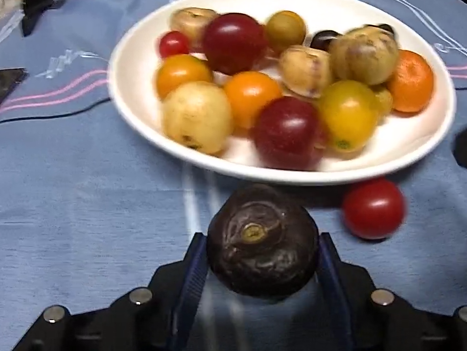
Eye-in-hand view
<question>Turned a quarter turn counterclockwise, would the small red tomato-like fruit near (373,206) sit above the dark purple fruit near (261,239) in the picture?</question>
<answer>Yes.</answer>
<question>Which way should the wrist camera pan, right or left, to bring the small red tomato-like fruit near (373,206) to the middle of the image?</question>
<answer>Right.</answer>
